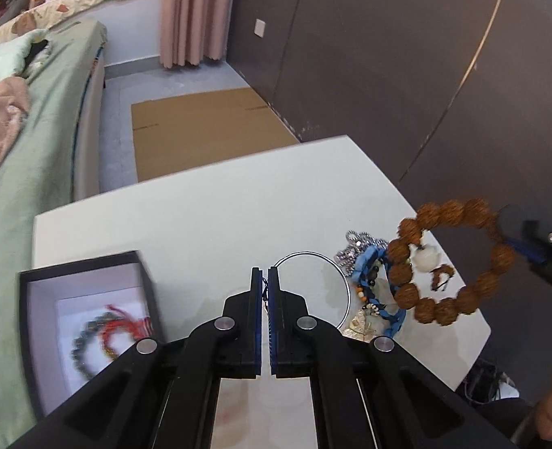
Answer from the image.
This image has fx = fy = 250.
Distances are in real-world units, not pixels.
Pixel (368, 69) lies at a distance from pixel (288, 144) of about 49.2 cm.
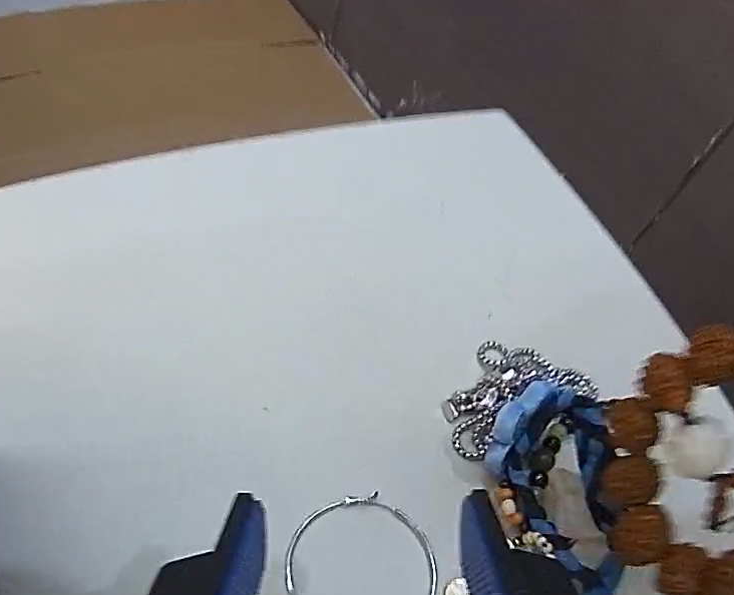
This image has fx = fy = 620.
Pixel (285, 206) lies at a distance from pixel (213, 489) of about 13.2 cm.
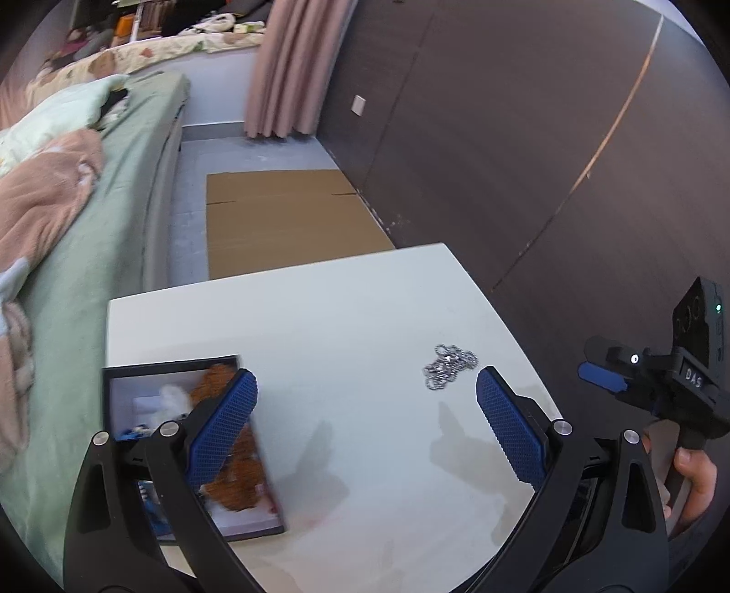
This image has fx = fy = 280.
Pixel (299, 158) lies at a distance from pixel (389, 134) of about 59.7 cm.
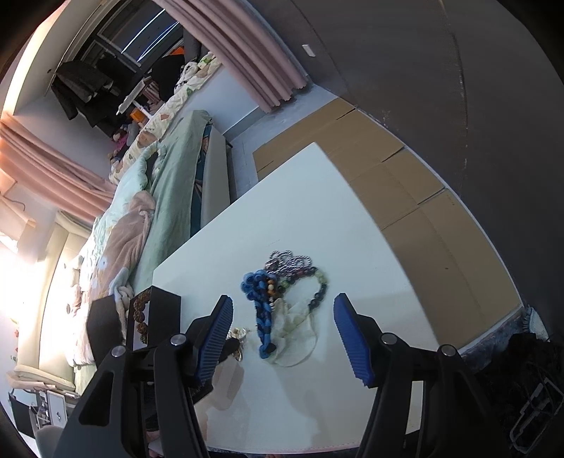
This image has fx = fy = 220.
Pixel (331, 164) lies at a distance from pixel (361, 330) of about 23.3 cm.
